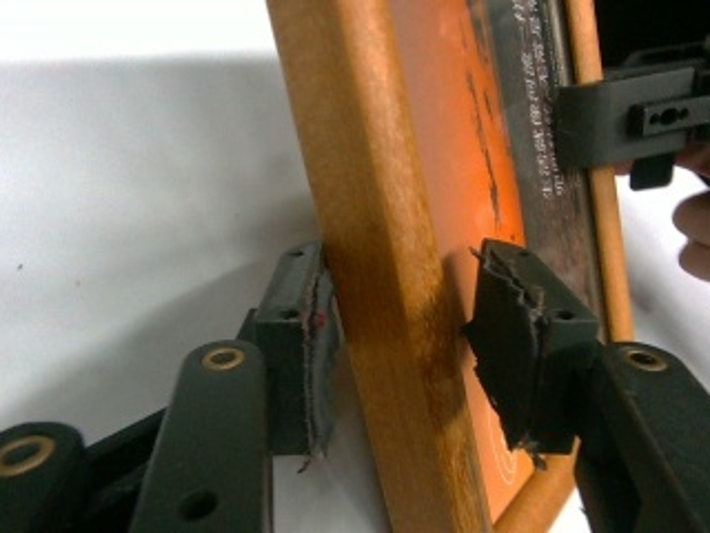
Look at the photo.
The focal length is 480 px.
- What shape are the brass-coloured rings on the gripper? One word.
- Round
- What's the camera's distance to the surface at <589, 378>? Give it in inches. Format: JSON
- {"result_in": 2.9}
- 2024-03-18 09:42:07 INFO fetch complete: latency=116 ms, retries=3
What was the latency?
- 116 ms
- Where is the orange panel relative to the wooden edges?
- The orange panel is between the wooden edges.
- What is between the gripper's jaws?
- the wooden edge of a framed object
